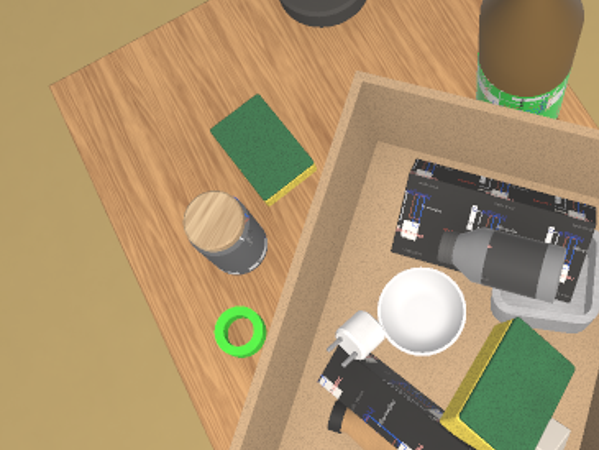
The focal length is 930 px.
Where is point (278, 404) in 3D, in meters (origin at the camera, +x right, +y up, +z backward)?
(-0.020, -0.169, -0.894)

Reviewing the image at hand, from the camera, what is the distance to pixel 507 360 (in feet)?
2.637

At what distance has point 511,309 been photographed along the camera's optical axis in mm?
885

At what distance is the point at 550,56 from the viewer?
76.8 centimetres

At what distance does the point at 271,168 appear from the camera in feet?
3.295

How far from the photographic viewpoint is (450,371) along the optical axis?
94.6 centimetres

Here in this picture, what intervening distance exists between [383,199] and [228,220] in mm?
189

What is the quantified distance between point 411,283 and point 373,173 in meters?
0.130

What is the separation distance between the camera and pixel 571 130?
0.815 metres

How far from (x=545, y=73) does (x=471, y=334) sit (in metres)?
0.290

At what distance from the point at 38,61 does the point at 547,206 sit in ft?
4.887

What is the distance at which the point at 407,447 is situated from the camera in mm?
822

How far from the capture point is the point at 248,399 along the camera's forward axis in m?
0.804

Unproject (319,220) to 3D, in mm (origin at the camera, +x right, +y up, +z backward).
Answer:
(18, 4, -846)
